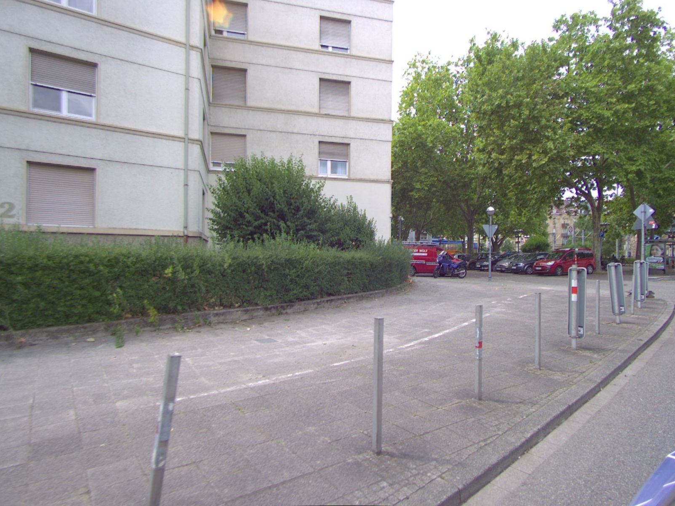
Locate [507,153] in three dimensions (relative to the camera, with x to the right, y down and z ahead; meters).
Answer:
(10.43, -5.88, 25.40)

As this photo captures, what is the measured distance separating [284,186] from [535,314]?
6940mm

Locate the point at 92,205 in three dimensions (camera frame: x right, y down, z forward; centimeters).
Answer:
(-726, -135, 1253)

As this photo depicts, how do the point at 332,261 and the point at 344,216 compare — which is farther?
the point at 344,216

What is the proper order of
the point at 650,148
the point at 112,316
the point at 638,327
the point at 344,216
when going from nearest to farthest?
the point at 112,316 < the point at 638,327 < the point at 344,216 < the point at 650,148

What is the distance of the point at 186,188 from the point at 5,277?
28.0 feet

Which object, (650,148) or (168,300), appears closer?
(168,300)

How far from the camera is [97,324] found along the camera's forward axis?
20.7 ft

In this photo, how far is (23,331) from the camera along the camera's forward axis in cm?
570

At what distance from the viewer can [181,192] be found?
543 inches

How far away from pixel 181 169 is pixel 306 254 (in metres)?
6.74

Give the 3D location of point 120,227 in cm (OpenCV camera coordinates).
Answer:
(-656, -75, 1275)

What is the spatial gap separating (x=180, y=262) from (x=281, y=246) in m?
2.28

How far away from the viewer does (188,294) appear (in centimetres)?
736

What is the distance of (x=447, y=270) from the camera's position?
75.8 ft

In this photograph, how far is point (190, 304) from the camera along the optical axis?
7483 mm

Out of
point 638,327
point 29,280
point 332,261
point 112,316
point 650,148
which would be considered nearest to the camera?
point 29,280

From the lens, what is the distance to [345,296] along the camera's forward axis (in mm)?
10537

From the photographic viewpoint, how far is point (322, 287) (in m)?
10.3

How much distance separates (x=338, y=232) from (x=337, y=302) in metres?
4.86

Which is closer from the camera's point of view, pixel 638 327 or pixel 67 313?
pixel 67 313

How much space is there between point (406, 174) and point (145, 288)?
34.8 m

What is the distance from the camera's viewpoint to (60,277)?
607cm
